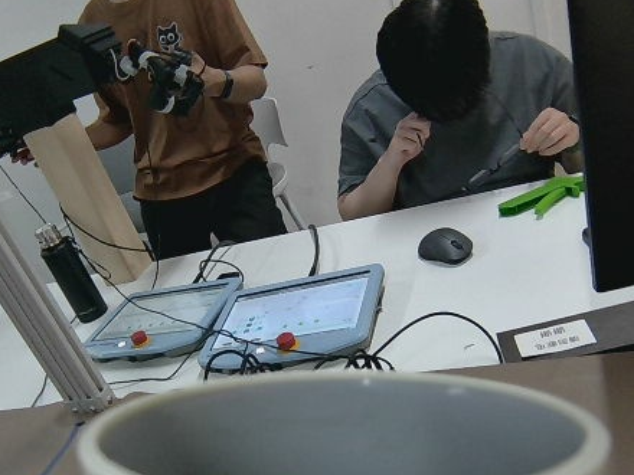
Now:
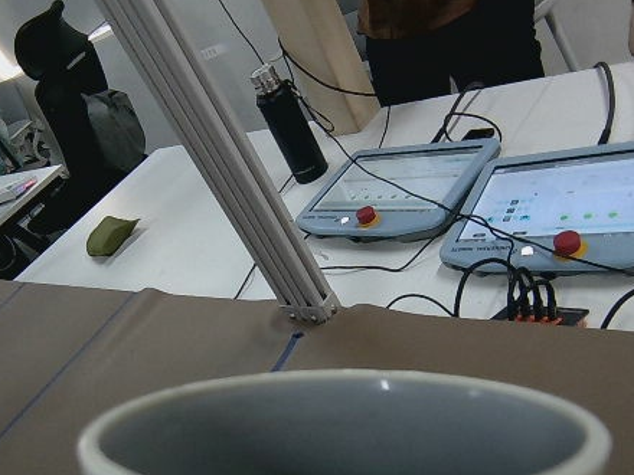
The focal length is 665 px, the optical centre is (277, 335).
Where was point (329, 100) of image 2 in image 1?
[106, 253]
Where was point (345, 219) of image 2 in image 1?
[122, 343]
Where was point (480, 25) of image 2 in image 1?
[229, 200]
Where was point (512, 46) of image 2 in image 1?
[255, 216]
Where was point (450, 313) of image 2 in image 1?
hidden
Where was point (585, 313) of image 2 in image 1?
hidden
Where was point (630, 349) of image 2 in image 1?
hidden
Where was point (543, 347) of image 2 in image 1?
hidden
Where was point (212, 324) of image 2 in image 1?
[1, 432]
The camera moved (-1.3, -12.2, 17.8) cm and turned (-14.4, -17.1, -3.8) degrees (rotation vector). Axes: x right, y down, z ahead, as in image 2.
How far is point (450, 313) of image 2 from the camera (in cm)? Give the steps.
Match in image 1: hidden, so can't triangulate
Depth by eye ~ 82.6 cm
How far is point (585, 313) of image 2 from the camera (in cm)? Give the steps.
Match in image 1: hidden, so can't triangulate
Depth by eye ~ 69.8 cm
